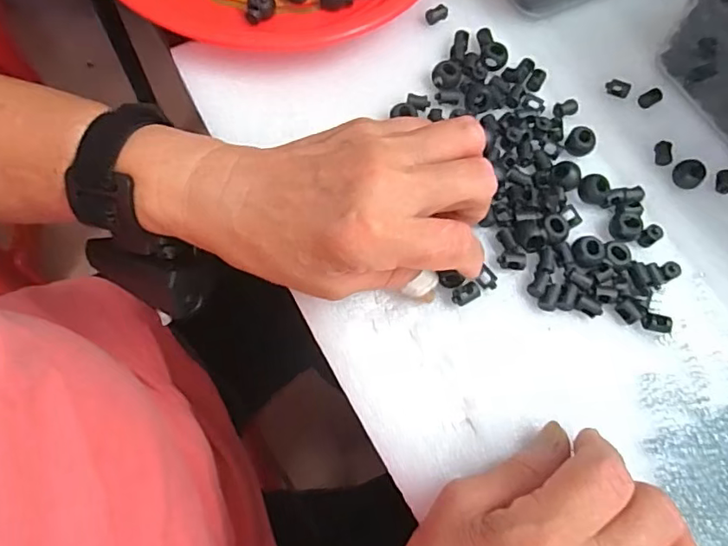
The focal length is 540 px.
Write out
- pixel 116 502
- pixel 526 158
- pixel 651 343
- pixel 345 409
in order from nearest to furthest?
pixel 116 502 → pixel 651 343 → pixel 526 158 → pixel 345 409

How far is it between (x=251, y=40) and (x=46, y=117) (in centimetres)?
12.0

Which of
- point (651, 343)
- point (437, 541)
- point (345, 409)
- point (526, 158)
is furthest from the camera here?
point (345, 409)

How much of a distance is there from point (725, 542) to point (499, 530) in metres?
0.130

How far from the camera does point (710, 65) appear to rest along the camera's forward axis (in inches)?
12.96

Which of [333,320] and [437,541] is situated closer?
[437,541]

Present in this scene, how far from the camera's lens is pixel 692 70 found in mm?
345

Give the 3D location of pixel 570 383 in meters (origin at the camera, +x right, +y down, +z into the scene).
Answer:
(0.107, 0.057, 0.277)

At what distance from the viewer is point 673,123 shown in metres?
0.342

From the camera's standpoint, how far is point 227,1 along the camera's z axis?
1.139 feet

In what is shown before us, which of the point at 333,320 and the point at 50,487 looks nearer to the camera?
the point at 50,487

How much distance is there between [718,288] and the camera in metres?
0.303

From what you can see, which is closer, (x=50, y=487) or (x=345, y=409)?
(x=50, y=487)

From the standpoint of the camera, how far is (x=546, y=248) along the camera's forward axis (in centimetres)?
29.5

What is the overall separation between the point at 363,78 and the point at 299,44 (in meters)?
0.047

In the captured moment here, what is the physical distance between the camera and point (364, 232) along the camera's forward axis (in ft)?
0.701

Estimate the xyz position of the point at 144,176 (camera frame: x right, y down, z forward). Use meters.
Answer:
(-0.099, -0.043, 0.242)

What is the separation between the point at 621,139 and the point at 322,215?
0.223 m

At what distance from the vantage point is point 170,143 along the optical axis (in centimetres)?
24.9

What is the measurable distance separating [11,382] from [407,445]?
0.588ft

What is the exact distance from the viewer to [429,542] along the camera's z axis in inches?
8.60

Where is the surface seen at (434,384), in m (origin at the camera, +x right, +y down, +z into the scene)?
(0.036, 0.057, 0.275)

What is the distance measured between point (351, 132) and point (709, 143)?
0.242m
